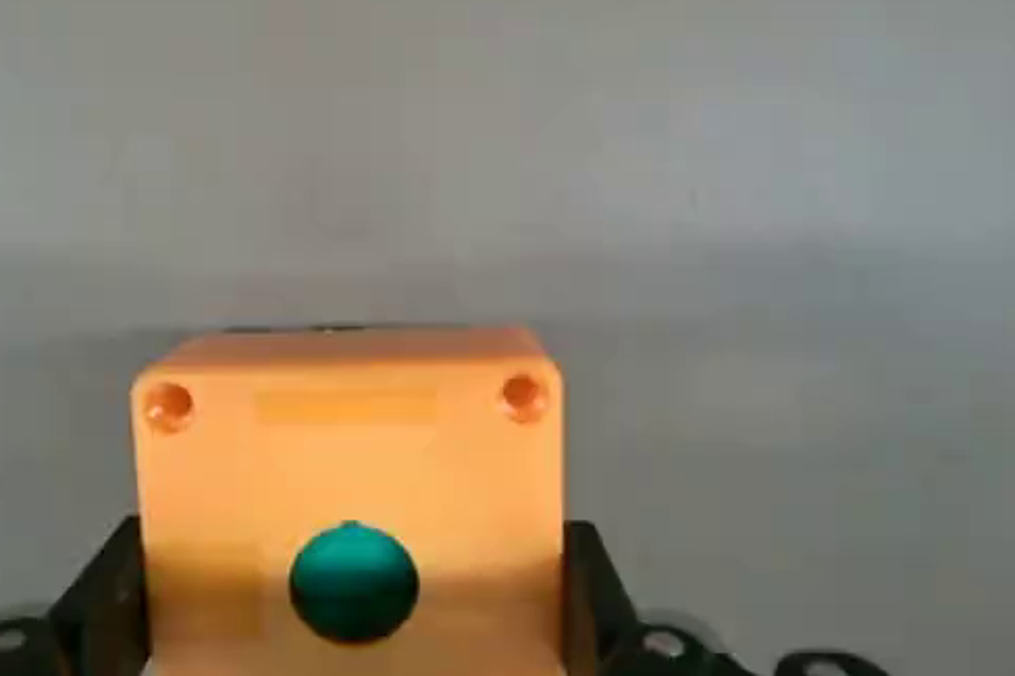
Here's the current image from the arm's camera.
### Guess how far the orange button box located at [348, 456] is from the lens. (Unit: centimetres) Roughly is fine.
The camera is 14cm from the orange button box located at [348, 456].

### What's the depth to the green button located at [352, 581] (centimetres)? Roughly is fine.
The depth is 14cm.

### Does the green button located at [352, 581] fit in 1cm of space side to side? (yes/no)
no

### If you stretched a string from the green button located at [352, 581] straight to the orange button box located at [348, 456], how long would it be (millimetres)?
Approximately 23mm.

